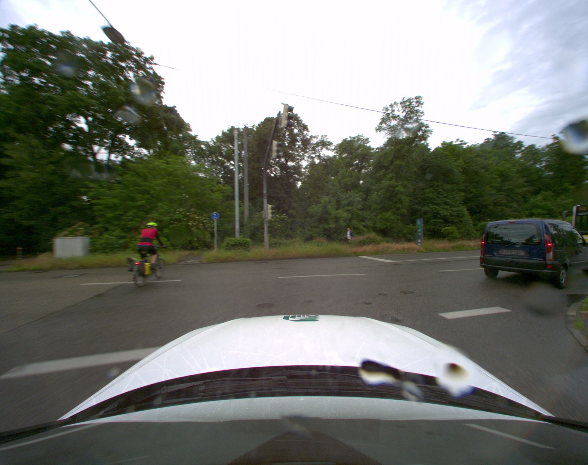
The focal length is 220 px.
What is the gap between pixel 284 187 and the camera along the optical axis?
23167 millimetres

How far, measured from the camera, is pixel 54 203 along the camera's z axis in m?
16.0

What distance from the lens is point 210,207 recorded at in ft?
63.0

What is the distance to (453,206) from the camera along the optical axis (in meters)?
23.5

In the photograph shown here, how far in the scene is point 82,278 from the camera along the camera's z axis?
307 inches

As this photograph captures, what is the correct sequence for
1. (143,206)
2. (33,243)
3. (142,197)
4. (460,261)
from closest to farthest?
(460,261) < (142,197) < (143,206) < (33,243)

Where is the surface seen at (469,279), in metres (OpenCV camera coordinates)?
(5.14, 1.44, 6.61)

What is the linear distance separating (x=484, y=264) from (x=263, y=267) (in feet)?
25.5

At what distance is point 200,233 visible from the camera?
688 inches

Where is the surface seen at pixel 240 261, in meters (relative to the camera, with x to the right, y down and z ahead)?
(-3.11, 1.63, 11.97)

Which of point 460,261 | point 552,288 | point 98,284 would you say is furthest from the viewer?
point 460,261

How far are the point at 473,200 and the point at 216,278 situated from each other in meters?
31.4

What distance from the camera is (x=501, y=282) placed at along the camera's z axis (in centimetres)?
634

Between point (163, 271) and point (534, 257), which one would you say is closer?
point (534, 257)

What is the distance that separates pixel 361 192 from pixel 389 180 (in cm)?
658

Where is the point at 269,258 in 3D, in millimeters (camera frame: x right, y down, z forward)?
(-1620, 1536, 12542)

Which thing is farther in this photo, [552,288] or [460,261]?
[460,261]

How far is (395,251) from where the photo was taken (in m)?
15.0

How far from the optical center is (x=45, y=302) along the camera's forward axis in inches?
196

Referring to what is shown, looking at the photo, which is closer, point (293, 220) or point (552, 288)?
point (552, 288)

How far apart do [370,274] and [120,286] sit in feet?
25.5

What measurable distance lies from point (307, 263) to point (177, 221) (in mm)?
12170

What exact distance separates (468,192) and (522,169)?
46.5ft
